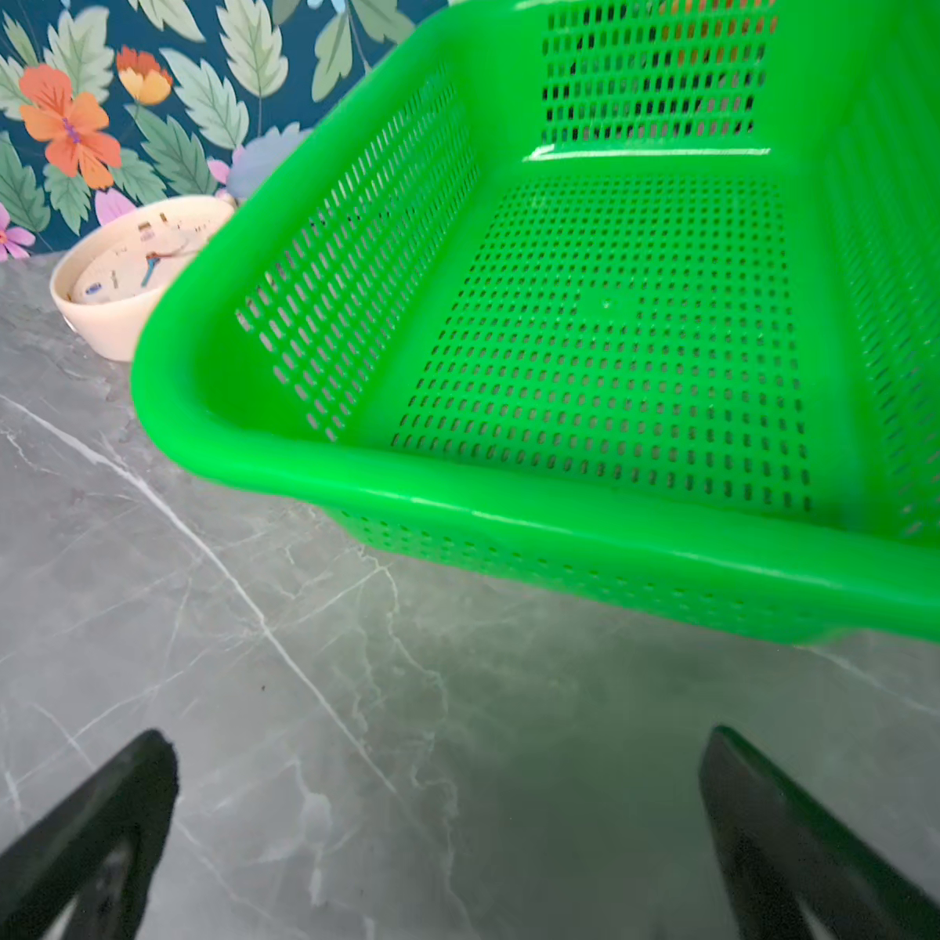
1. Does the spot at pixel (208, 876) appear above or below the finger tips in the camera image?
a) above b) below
b)
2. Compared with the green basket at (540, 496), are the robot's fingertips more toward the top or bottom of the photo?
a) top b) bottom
b)
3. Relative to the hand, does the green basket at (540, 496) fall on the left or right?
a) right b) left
a)
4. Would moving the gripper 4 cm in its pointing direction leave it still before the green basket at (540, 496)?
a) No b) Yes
a)
